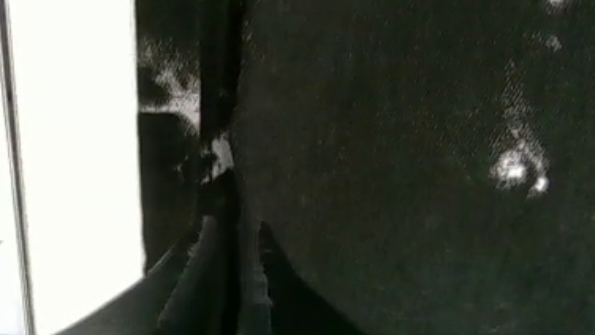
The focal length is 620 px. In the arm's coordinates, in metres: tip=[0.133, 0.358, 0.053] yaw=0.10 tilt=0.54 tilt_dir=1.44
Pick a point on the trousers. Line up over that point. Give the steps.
Trousers: at (462, 95)
Where the gripper would land: (221, 189)
Offset right in the image ≈ 0.066 m
Offset up in the image ≈ 0.028 m
Image right, in the arm's axes = (cos(yaw), sin(yaw)) = (cos(0.10), sin(0.10)) = (0.995, 0.100)
Image up, in the arm's axes = (-sin(yaw), cos(yaw)) = (-0.100, 0.995)
Move = offset right × image right + offset up × image up = 0.066 × (0.995, 0.100) + 0.028 × (-0.100, 0.995) = (0.063, 0.034) m
Goal = tip + move = (0.133, 0.358) + (0.063, 0.034) = (0.196, 0.392) m
Distance to move = √(0.063² + 0.034²) = 0.072 m
Lined up before the move (within 0.02 m)? 0.072 ≥ 0.02, so no
